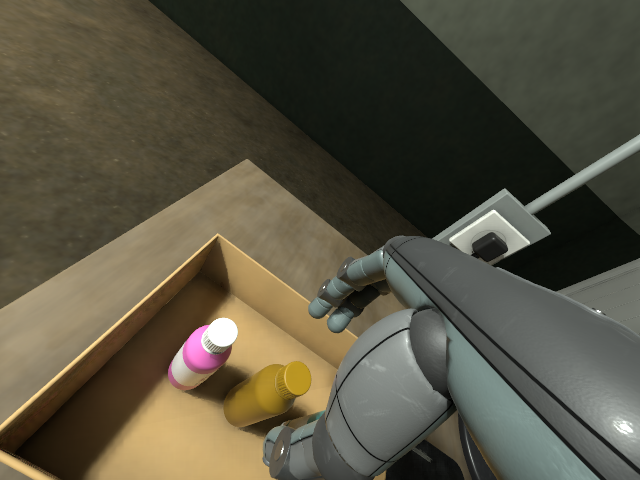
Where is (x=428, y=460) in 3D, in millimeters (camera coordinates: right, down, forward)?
(140, 284, 341)

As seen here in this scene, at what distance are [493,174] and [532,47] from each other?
0.814 metres

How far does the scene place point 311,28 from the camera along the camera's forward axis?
76.05 inches

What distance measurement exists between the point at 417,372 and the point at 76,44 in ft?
7.197

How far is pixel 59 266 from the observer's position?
2.739 feet

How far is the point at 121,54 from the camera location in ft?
5.215

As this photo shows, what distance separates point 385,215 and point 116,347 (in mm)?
2257

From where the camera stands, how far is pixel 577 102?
1716 millimetres

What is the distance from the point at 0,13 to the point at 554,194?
7.537 ft

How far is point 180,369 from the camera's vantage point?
8.67 inches

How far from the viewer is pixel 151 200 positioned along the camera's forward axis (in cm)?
114.6

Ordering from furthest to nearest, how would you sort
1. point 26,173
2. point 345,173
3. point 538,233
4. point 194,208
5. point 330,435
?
point 345,173 > point 26,173 > point 538,233 > point 194,208 > point 330,435

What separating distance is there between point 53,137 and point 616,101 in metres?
3.014

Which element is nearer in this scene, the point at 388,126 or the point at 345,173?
the point at 388,126

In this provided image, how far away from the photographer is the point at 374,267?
0.515 feet

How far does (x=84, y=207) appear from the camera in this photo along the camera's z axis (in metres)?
0.977

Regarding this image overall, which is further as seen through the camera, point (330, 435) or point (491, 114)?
point (491, 114)

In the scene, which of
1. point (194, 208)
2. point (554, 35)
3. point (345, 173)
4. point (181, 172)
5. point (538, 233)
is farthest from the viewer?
point (345, 173)

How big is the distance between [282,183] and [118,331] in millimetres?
1615

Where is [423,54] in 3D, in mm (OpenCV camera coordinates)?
(709, -1270, 1818)

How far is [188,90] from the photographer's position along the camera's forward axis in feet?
5.777

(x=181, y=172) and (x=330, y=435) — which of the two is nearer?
(x=330, y=435)

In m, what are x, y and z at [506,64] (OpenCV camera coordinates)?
(1.208, -1.137, 1.720)
